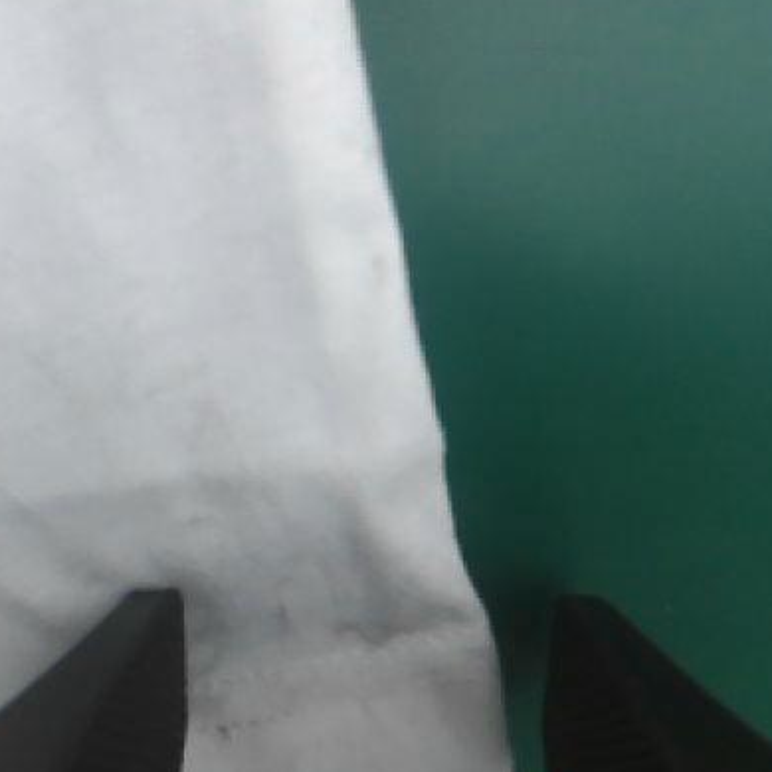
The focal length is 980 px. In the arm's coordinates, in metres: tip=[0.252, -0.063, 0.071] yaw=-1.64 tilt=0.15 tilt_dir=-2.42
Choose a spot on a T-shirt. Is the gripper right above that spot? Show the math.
T-shirt: at (337, 729)
Going straight down, the gripper lands at: (365, 662)
Offset right in the picture ≈ -0.003 m
Offset up in the picture ≈ -0.010 m
Picture right, in the arm's axes = (cos(yaw), sin(yaw)) = (cos(-1.64), sin(-1.64)) = (-0.069, -0.998)
Picture up, in the arm's axes = (-sin(yaw), cos(yaw)) = (0.998, -0.069)
Move = offset right × picture right + offset up × picture up = -0.003 × (-0.069, -0.998) + (-0.010) × (0.998, -0.069) = (-0.010, 0.004) m
New position = tip + move = (0.252, -0.063) + (-0.010, 0.004) = (0.242, -0.059) m
Distance to move = √((-0.010)² + 0.004²) = 0.011 m
Lined up (within 0.02 m)? 0.011 < 0.02, so yes
